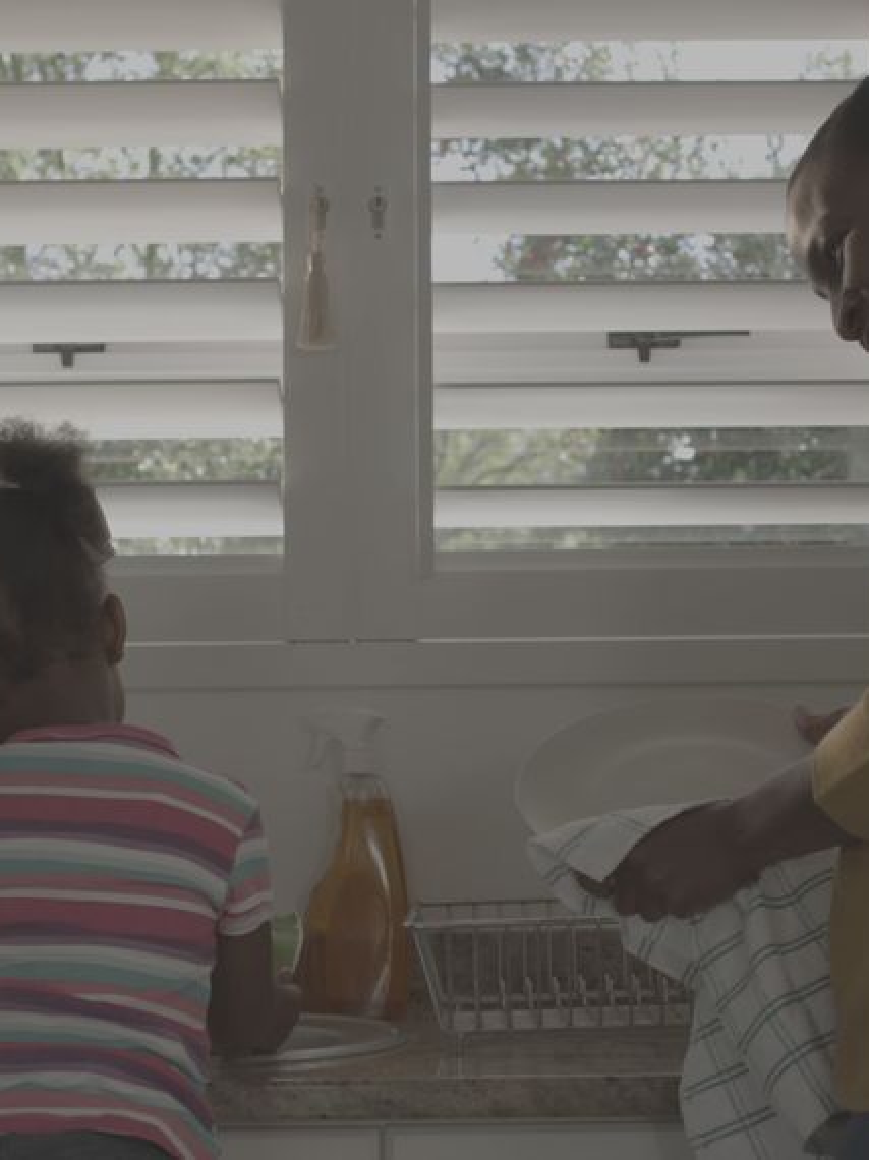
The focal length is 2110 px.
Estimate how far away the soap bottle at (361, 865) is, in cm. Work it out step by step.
Edges: (369, 711), (350, 1015)
True size ≈ 27.6 cm
Apparent size = √((369 - 350)² + (1015 - 711)²) = 305 px
Distance = focal length × true size / apparent size = 2110 × 27.6 / 305 = 190.9 cm
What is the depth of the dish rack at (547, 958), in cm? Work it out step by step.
Edges: (427, 999), (684, 990)
True size ≈ 22.4 cm
Apparent size = √((684 - 427)² + (999 - 990)²) = 257 px
Distance = focal length × true size / apparent size = 2110 × 22.4 / 257 = 183.9 cm
